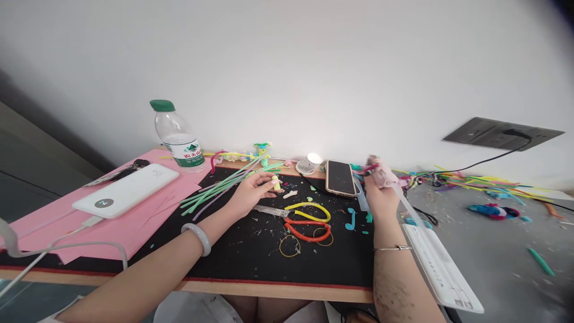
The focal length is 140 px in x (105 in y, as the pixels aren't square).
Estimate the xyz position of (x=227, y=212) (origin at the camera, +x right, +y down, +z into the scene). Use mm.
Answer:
(-105, 117, 248)

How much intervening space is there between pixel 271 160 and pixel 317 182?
186 millimetres

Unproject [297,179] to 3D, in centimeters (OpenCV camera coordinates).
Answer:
(3.2, 6.9, 42.3)

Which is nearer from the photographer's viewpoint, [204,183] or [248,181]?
[248,181]

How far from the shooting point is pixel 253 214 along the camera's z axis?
0.31 metres

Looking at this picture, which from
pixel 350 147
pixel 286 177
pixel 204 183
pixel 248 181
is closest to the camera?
pixel 248 181

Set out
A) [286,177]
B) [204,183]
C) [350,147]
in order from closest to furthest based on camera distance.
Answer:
1. [204,183]
2. [286,177]
3. [350,147]

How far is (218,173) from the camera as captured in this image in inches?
15.48

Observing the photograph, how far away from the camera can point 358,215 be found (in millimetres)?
350

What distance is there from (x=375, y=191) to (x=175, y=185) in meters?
0.46

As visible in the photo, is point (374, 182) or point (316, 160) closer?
point (374, 182)

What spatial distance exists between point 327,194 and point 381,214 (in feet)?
0.46

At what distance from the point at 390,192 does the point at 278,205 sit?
0.24m

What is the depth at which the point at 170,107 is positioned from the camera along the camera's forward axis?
0.843 feet

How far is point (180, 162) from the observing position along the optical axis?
0.34 meters

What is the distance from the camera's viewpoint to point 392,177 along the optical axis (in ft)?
0.87

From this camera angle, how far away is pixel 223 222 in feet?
0.78

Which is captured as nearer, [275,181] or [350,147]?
[275,181]

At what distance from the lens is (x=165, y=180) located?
0.33 m

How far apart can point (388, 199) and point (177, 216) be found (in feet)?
1.38

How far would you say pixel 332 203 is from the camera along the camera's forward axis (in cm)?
37.2

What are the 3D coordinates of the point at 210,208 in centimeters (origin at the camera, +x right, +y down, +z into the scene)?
(-16.7, 13.7, 31.0)

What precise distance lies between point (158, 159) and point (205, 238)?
1.144ft
